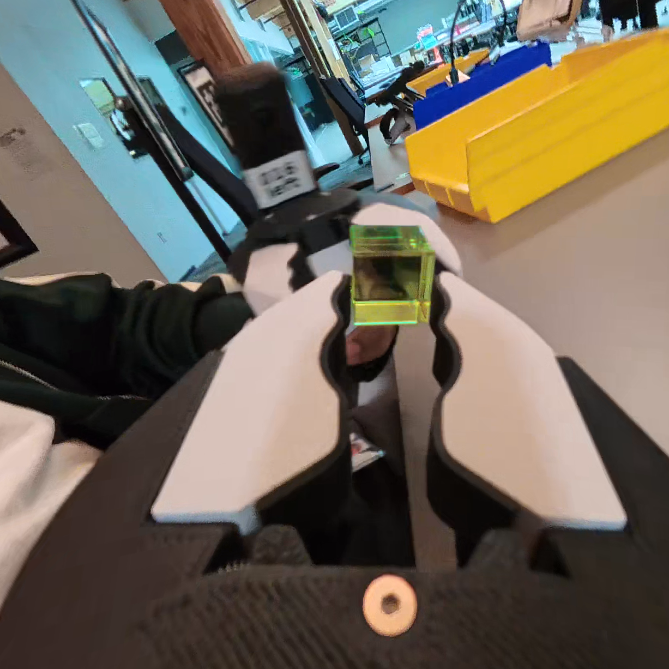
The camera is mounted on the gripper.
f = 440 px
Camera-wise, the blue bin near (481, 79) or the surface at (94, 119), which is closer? The blue bin near (481, 79) is closer to the camera.
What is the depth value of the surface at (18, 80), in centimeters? Roughly 355.5 cm.
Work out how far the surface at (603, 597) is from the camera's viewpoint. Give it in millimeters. The depth is 54 mm.
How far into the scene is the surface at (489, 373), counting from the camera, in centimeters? The depth is 8.7 cm.
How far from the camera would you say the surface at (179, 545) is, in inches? Approximately 2.6 in.
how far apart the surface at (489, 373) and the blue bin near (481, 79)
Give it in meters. About 0.905 m.
